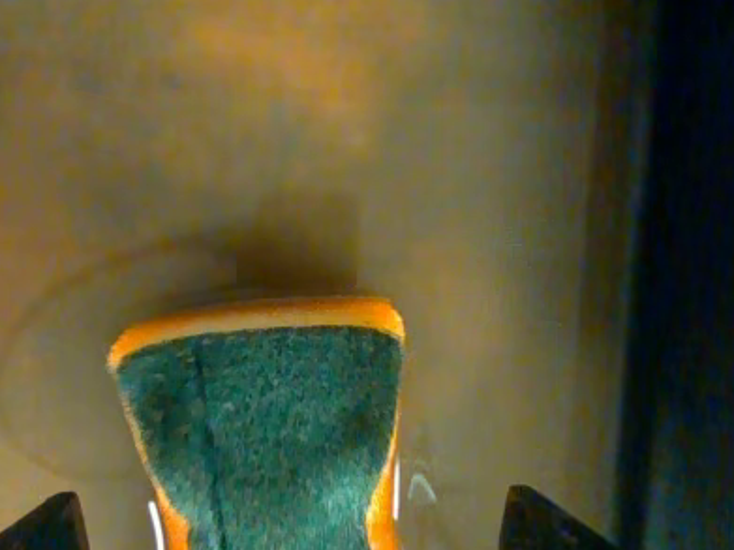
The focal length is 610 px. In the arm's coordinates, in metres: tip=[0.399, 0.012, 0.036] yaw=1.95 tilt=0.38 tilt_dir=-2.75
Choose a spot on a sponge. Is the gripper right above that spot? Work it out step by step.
Sponge: at (256, 381)
Spot straight below the gripper: (293, 486)
Error right in the picture ≈ -0.007 m
Error up in the picture ≈ 0.019 m
Picture right, in the arm's axes = (cos(yaw), sin(yaw)) = (cos(1.95), sin(1.95)) = (-0.370, 0.929)
Picture up, in the arm's axes = (-sin(yaw), cos(yaw)) = (-0.929, -0.370)
Move = error right · picture right + error up · picture up = -0.007 · (-0.370, 0.929) + 0.019 · (-0.929, -0.370) = (-0.015, -0.014) m
Goal = tip + move = (0.399, 0.012) + (-0.015, -0.014) = (0.384, -0.002) m
Length of the move = √((-0.015)² + (-0.014)²) = 0.021 m
Lined up (within 0.02 m)? 0.021 ≥ 0.02, so no
